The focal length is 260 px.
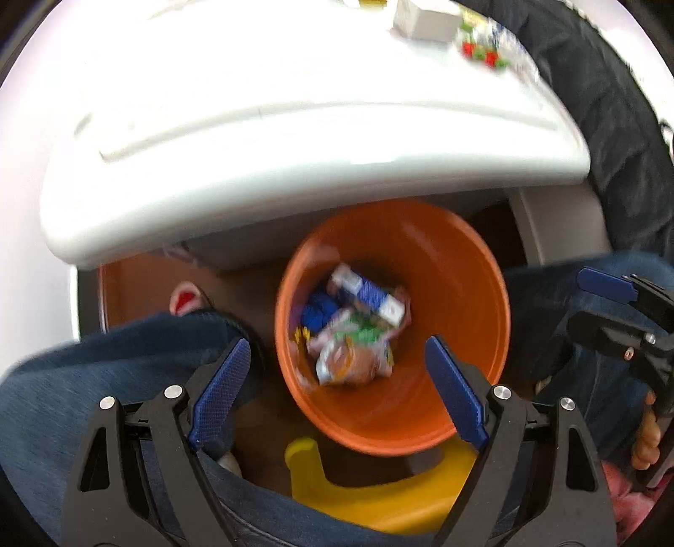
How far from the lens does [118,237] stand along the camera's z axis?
0.11 m

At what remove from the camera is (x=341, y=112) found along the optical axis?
0.14 metres

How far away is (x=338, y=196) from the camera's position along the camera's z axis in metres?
0.15

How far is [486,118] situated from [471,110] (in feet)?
0.06

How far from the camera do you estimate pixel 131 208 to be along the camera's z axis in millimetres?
108

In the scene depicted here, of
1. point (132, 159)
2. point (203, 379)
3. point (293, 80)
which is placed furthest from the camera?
point (293, 80)

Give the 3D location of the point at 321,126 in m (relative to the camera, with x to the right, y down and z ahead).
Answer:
(-0.009, -0.088, 0.138)

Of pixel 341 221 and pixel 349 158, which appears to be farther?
pixel 341 221

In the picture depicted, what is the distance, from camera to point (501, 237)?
1.703 feet

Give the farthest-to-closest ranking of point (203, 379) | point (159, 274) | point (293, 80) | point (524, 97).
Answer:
point (159, 274) > point (524, 97) > point (293, 80) > point (203, 379)

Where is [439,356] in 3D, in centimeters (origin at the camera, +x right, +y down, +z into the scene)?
(4.3, 3.5, 9.8)

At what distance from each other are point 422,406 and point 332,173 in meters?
0.26

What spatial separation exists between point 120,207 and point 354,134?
0.480 ft

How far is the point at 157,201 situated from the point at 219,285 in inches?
14.78

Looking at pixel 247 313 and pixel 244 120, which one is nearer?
pixel 244 120

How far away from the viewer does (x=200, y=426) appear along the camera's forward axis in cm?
6.1

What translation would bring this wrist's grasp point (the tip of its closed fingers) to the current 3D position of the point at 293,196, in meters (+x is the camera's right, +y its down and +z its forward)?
(-0.023, -0.076, 0.005)

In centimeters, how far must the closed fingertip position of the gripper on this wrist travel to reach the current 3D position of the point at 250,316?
36.3

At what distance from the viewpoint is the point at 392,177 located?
0.15 meters

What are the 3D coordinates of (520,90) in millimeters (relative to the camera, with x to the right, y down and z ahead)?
(244, -242, 211)

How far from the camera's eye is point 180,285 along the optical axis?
1.476ft

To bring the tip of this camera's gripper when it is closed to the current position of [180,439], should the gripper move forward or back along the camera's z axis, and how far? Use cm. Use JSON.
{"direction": "back", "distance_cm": 8.1}

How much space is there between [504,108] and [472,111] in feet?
0.21

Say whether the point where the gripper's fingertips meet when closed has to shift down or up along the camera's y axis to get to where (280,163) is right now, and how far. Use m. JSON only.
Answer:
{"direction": "up", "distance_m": 0.093}

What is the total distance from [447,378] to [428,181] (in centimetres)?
12.4

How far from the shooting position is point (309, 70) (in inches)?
5.92

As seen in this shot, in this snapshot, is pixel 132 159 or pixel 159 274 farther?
pixel 159 274
